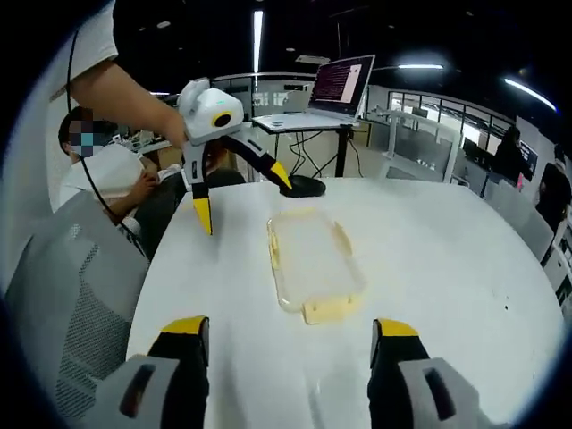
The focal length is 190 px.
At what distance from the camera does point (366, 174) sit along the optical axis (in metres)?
2.33

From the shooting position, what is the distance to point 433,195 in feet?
1.48

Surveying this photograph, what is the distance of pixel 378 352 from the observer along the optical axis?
2.78 inches

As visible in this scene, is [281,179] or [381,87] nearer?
[281,179]

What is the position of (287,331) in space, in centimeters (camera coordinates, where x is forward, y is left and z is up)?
(17.5, 0.0, -10.6)

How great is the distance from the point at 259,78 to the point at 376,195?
5.29 m

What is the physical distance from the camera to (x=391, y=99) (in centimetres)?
371.6

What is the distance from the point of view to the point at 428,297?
19.1cm

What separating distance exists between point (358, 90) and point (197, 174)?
1.578 ft

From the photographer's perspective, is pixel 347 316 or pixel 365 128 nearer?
pixel 347 316

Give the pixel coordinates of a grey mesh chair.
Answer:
(67, 304)

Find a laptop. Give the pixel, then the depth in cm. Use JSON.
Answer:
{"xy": [332, 88], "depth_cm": 49.9}

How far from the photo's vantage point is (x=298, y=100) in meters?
4.03

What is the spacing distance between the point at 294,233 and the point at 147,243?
569 millimetres

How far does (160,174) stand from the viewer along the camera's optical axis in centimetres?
72.0

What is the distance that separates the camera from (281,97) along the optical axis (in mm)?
4035

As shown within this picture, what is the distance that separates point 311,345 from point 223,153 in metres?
0.29

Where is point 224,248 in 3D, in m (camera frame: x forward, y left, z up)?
(0.274, 0.095, -0.029)
